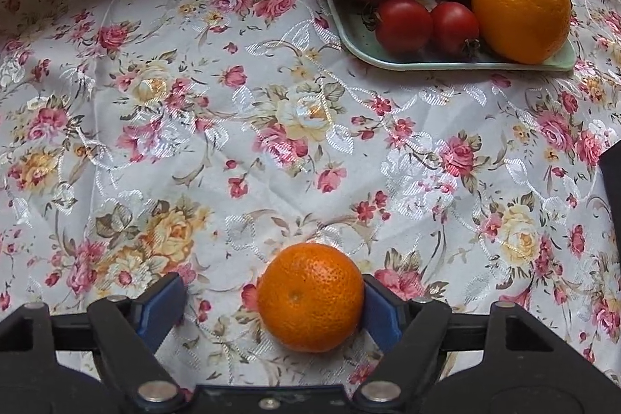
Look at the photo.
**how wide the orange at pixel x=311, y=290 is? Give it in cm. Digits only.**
3.6

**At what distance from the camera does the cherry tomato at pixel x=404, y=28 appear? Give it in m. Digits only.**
0.176

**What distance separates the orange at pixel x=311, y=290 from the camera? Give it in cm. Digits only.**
12.0

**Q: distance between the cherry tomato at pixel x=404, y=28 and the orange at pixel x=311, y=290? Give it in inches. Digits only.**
5.5

